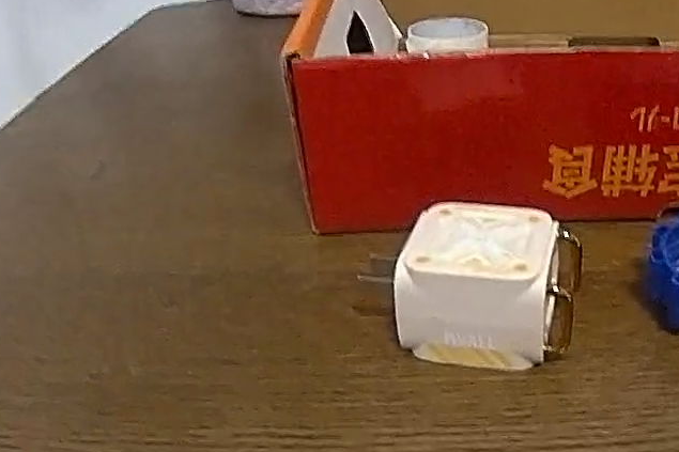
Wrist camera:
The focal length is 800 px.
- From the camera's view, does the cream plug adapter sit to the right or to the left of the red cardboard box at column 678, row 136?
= left
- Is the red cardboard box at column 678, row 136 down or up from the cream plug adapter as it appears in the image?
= up
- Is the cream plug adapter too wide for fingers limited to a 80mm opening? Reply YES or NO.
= NO
